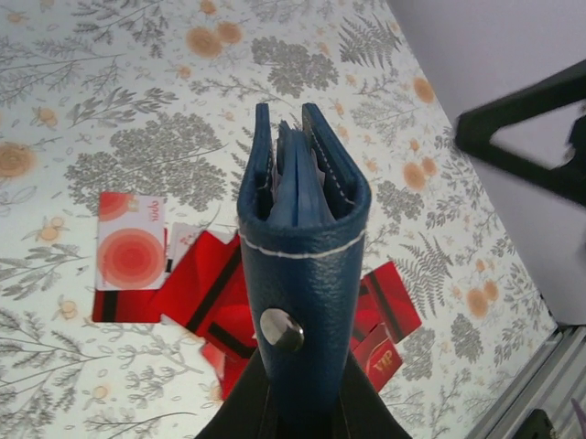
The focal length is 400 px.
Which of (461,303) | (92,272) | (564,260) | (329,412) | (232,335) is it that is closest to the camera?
(329,412)

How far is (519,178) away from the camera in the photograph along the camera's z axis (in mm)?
160

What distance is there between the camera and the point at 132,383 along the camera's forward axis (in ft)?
1.02

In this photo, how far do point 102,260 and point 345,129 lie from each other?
334 mm

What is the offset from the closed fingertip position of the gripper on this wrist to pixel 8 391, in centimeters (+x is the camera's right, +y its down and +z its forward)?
(-20.0, 8.5, 17.9)

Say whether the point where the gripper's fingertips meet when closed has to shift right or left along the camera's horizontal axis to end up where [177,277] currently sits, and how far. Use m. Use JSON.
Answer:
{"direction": "left", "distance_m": 0.105}

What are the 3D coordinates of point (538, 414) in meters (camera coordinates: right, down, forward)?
(0.328, 0.260, 0.519)

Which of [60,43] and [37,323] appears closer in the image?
[37,323]

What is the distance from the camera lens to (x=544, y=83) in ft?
0.48

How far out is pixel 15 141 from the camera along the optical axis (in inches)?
12.77

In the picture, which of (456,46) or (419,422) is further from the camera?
(456,46)

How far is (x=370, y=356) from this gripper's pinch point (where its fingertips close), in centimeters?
36.0

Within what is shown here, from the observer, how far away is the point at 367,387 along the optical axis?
6.8cm

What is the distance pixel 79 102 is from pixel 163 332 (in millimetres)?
220

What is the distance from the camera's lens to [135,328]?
32.5 cm

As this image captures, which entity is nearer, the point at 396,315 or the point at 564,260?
the point at 396,315

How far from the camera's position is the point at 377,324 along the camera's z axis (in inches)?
17.55

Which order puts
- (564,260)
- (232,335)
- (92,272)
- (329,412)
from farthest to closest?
(564,260), (232,335), (92,272), (329,412)

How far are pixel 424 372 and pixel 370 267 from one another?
137mm

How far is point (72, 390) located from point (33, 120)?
0.22 meters

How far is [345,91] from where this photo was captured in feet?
1.78

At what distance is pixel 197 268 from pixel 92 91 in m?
0.19

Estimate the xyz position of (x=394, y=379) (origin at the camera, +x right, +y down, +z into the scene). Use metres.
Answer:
(0.112, 0.177, 0.436)

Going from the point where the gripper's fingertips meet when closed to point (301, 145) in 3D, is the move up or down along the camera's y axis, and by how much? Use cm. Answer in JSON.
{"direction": "up", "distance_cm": 4.8}

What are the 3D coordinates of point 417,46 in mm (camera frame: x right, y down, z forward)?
(212, -297, 671)

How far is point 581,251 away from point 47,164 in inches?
28.57

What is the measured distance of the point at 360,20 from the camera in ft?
2.01
